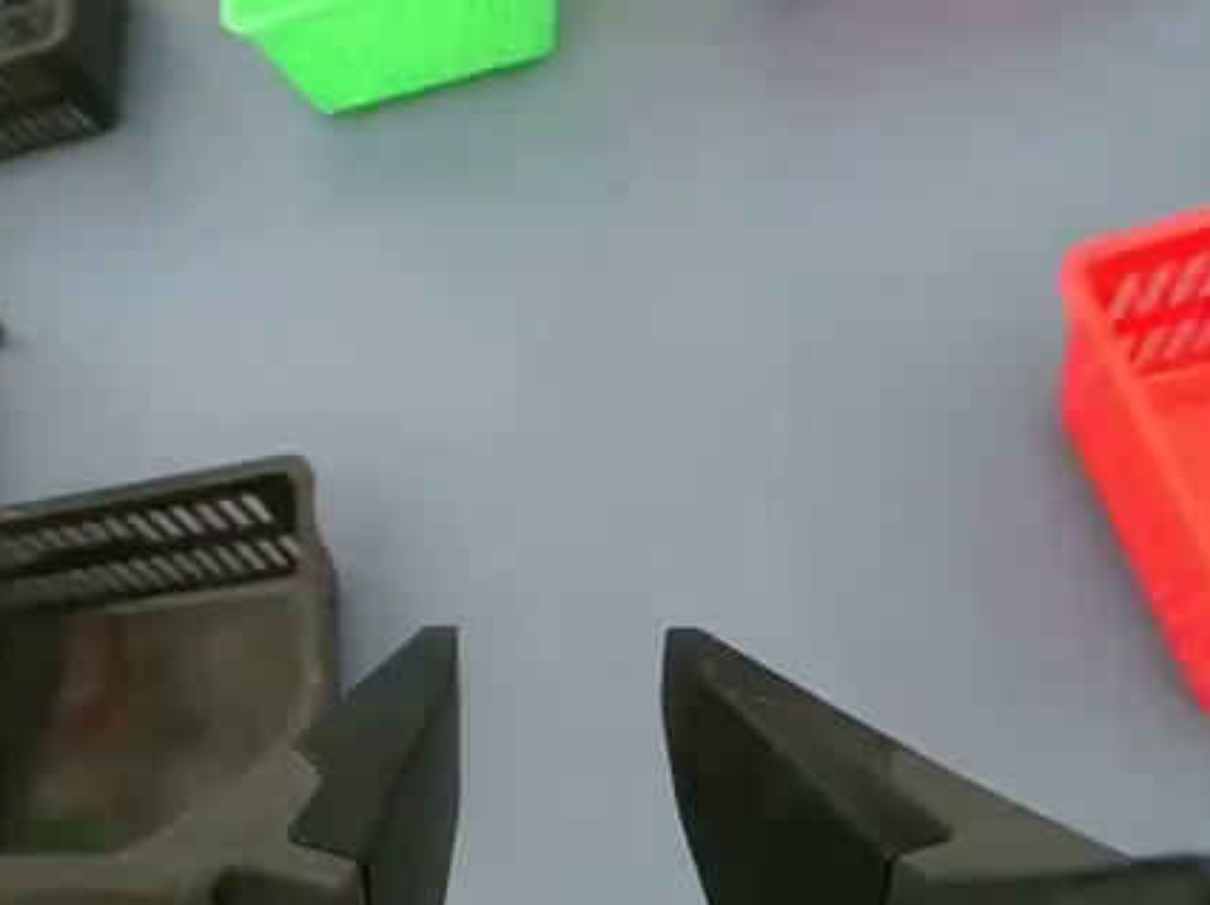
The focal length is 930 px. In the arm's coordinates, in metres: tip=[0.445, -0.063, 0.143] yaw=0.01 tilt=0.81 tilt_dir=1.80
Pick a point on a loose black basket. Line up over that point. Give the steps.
Loose black basket: pixel (58, 670)
Spot straight below the gripper: (646, 828)
Error right in the picture ≈ -0.182 m
Error up in the picture ≈ 0.052 m
Picture right, in the arm's axes = (cos(yaw), sin(yaw)) = (cos(0.01), sin(0.01)) = (1.000, 0.010)
Picture up, in the arm's axes = (-sin(yaw), cos(yaw)) = (-0.010, 1.000)
Move = error right * picture right + error up * picture up = -0.182 * (1.000, 0.010) + 0.052 * (-0.010, 1.000) = (-0.183, 0.050) m
Target = tip + move = (0.445, -0.063) + (-0.183, 0.050) = (0.262, -0.013) m
Distance to move = sqrt((-0.183)^2 + 0.050^2) = 0.190 m
Lined up before moving (within 0.02 m)? 0.190 >= 0.02, so no
